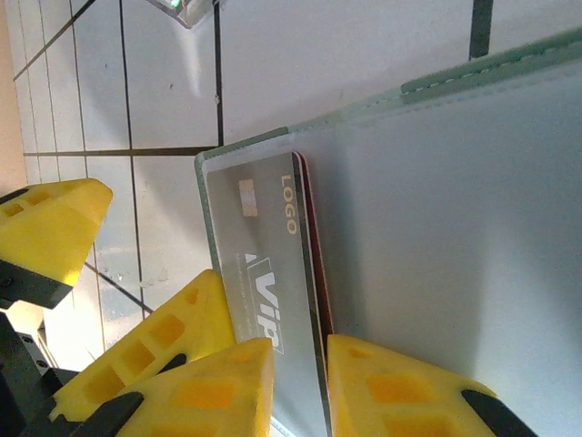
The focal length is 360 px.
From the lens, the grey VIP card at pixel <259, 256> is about 4.4 inches away.
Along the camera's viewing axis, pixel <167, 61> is 6.8 inches out.
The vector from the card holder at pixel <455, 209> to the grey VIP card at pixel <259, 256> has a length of 2.3 inches.
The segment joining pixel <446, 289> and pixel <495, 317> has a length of 0.4 inches.
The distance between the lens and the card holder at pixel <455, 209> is 3.1 inches.
